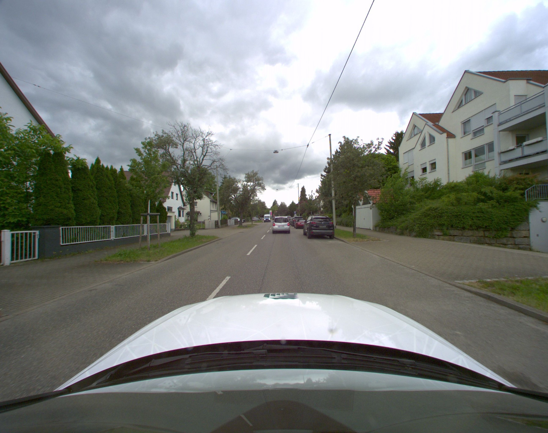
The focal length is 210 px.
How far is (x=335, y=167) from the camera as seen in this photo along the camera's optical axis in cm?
1409

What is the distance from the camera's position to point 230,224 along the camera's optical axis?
3832cm

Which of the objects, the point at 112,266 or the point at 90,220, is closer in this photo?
the point at 112,266

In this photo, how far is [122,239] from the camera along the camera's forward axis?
39.2ft

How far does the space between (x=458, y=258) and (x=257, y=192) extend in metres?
26.1

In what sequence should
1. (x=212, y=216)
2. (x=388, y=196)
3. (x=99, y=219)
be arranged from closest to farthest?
(x=99, y=219), (x=388, y=196), (x=212, y=216)

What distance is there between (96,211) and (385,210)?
19.0m

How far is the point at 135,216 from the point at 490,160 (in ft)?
85.4

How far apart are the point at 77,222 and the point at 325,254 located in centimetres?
1120

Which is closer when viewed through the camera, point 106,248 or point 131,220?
point 106,248

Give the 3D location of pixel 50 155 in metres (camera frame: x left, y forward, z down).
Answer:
(9.46, 8.52, -2.45)

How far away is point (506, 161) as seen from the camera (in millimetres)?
14437

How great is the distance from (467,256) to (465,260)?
64cm

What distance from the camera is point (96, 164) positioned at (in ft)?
35.5

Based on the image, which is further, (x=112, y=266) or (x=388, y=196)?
(x=388, y=196)

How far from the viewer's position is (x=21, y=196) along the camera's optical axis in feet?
26.1

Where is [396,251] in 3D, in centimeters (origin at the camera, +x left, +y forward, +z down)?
(-498, 858, 151)

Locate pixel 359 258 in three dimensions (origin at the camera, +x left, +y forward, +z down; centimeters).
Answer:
(-302, 755, 156)

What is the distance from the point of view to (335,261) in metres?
7.05

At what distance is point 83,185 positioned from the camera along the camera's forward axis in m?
9.72

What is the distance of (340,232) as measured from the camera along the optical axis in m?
17.8

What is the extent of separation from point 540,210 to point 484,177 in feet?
10.6

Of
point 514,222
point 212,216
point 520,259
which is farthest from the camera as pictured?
point 212,216
